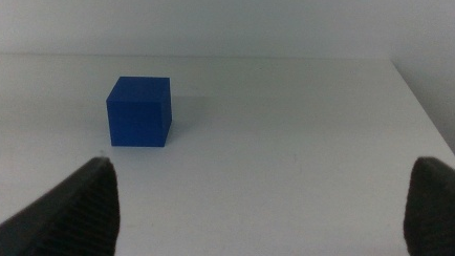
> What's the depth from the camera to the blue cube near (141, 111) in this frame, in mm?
437
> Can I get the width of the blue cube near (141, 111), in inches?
2.4
